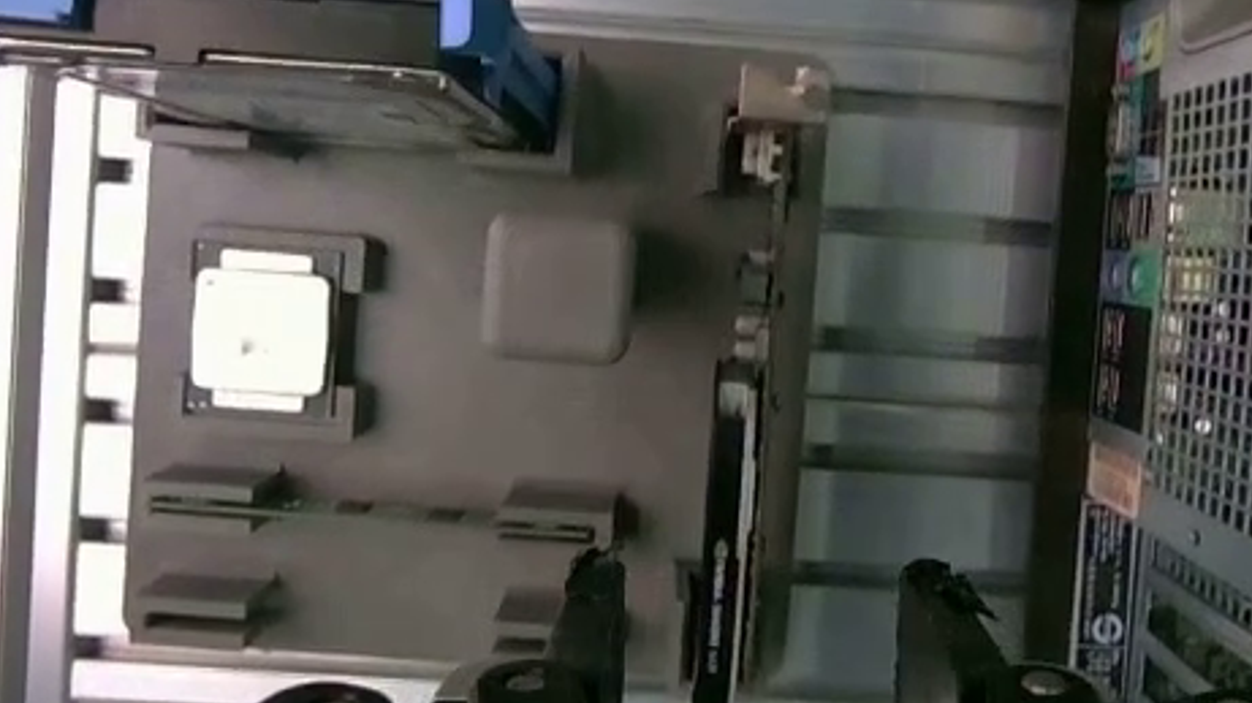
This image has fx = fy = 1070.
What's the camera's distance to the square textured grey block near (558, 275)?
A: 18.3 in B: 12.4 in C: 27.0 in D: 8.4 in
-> D
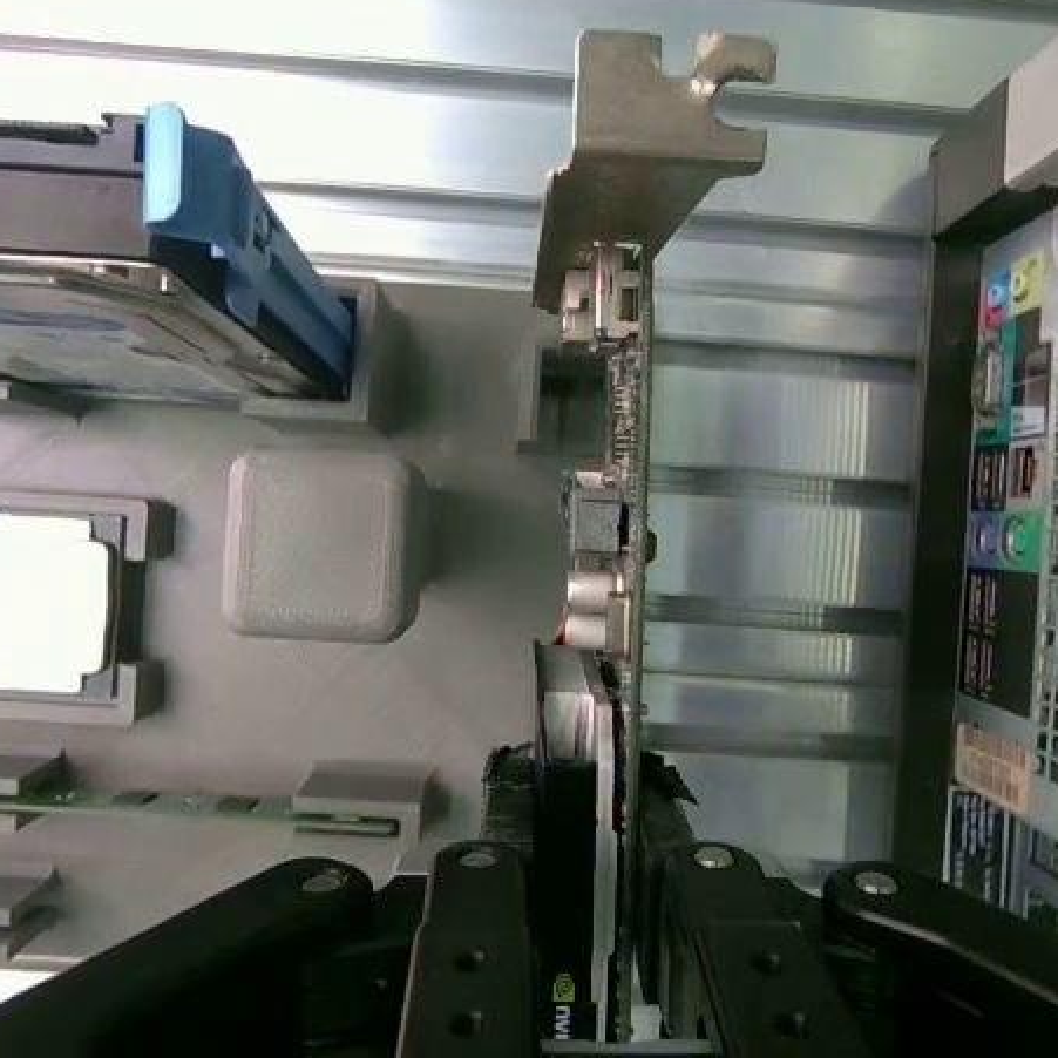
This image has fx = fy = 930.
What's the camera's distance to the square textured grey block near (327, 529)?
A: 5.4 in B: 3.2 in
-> A
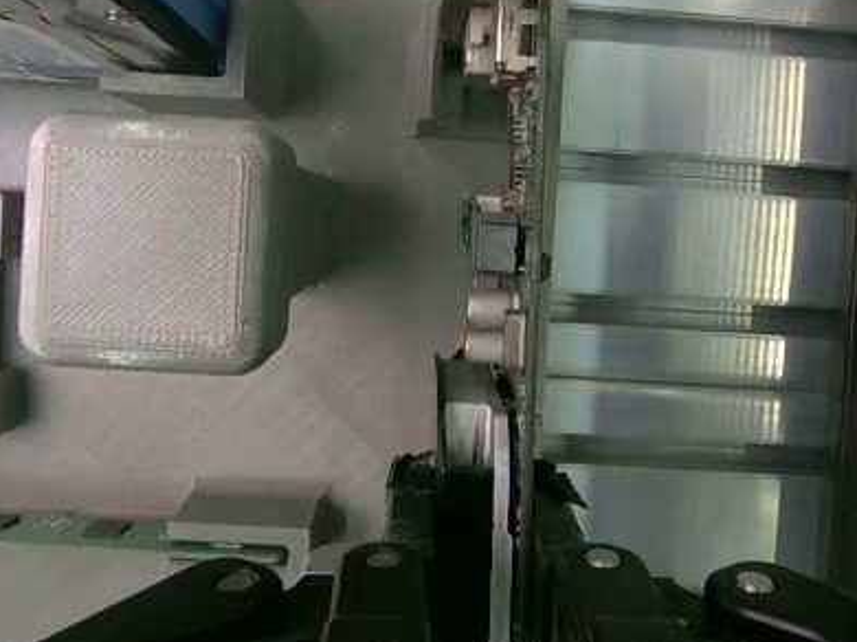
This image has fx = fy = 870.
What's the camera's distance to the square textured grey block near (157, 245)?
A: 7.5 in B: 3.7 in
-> B
